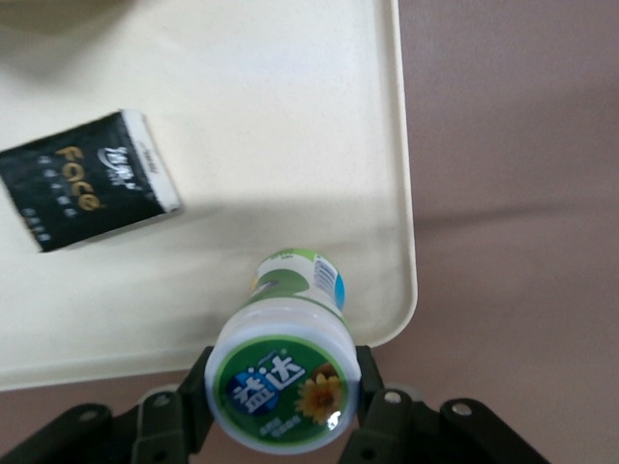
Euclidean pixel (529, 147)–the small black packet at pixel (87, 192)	23.5 centimeters.
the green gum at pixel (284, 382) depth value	12.6 centimeters.
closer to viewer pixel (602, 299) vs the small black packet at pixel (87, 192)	The small black packet at pixel (87, 192).
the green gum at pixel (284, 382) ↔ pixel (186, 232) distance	12.4 centimeters.
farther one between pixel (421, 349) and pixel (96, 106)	Pixel (421, 349).
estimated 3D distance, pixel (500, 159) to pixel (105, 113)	21.9 centimeters.
